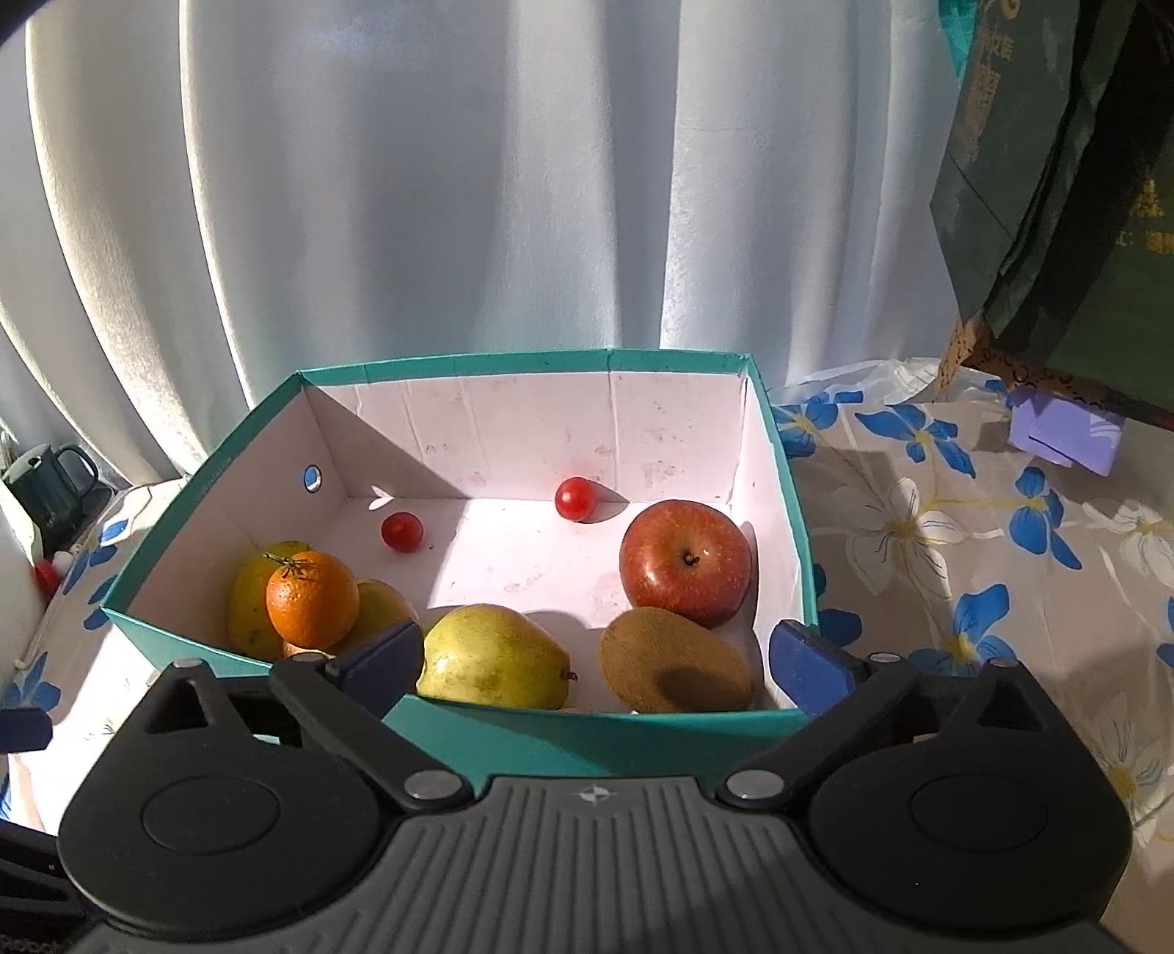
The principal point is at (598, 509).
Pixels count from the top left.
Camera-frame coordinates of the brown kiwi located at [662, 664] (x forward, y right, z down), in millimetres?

(223, 29, 72)

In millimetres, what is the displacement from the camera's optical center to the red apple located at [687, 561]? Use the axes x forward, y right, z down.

(252, 43, 31)

